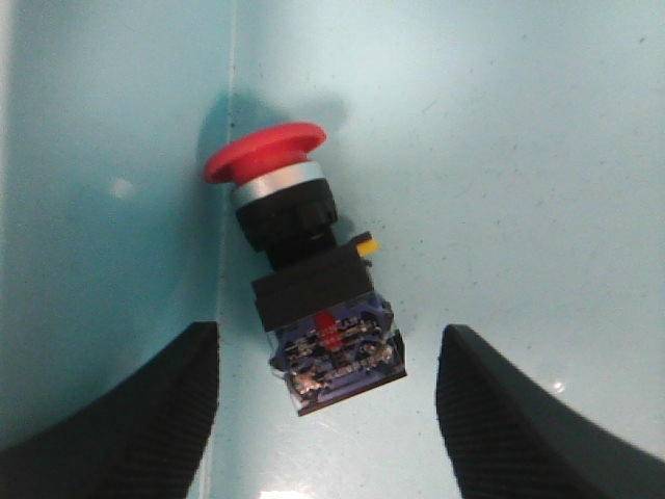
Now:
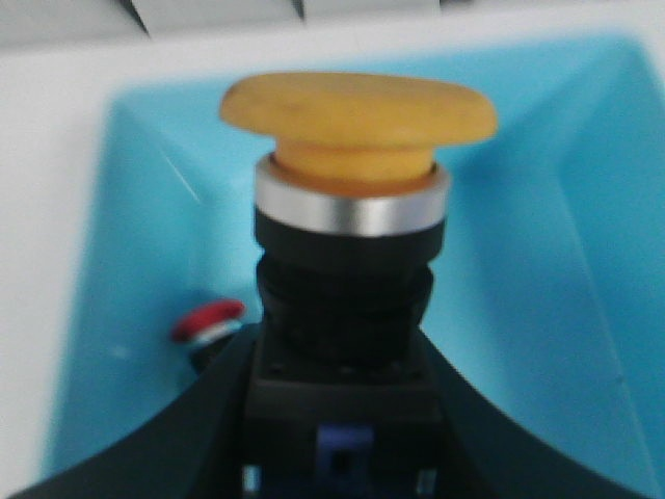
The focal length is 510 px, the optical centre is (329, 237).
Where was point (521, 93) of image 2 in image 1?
out of view
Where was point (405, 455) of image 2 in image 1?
on the gripper
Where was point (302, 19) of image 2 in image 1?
out of view
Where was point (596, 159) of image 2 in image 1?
out of view
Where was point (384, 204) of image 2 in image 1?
moved
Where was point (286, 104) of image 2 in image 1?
moved
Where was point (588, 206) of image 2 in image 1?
out of view
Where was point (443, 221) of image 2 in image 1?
moved
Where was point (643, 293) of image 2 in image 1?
out of view
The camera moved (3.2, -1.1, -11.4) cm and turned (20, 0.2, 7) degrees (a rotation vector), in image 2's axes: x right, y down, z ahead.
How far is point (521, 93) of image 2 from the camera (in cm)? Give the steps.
Match in image 1: out of view, so can't triangulate
Estimated depth: about 25.5 cm
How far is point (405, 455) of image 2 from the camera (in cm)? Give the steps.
Match in image 1: it moves with the camera, so can't triangulate
Estimated depth: about 6.7 cm
